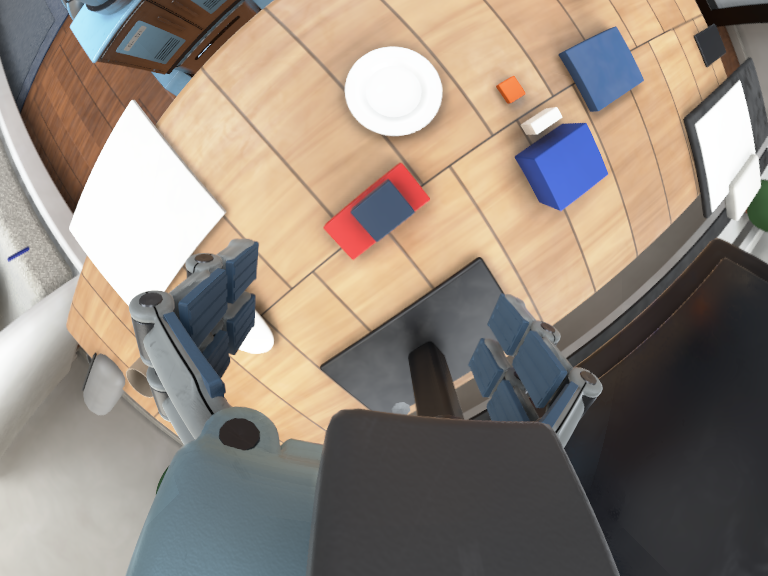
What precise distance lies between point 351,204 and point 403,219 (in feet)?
0.228

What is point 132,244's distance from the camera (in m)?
0.382

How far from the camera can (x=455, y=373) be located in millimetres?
508

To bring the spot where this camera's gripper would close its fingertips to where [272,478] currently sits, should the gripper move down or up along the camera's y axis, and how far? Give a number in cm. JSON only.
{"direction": "down", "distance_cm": 1.9}

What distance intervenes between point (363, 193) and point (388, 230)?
58mm

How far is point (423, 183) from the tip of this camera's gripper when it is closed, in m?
0.280

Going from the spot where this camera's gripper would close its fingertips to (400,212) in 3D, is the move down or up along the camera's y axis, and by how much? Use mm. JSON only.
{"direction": "up", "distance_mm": 100}

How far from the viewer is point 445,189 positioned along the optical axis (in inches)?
15.12

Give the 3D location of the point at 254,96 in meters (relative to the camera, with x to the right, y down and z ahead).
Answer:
(-0.169, -0.250, 0.317)

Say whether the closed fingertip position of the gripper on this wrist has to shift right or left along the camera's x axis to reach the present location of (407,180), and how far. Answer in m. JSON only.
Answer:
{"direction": "right", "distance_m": 0.034}

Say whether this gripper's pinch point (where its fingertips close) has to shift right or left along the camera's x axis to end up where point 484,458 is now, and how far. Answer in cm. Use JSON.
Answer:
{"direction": "right", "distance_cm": 1.6}

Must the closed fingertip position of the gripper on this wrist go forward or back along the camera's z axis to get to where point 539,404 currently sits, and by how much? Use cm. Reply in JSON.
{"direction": "back", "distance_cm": 5.0}

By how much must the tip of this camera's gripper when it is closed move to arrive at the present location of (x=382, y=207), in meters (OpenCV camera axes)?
(0.003, -0.105, 0.196)

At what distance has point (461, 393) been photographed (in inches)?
42.16

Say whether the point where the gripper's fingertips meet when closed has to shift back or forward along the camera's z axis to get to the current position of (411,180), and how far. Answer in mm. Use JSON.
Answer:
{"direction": "forward", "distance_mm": 208}

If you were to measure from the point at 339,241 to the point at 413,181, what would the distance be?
4.80 inches

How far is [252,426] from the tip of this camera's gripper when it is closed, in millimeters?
104

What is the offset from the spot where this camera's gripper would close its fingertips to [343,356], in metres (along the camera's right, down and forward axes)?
(-0.061, 0.101, 0.333)

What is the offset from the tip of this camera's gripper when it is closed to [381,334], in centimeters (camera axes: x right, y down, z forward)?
(0.1, 6.1, 31.6)

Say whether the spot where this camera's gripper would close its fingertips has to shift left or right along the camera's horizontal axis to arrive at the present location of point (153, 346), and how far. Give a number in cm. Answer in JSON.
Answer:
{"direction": "left", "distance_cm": 5.7}
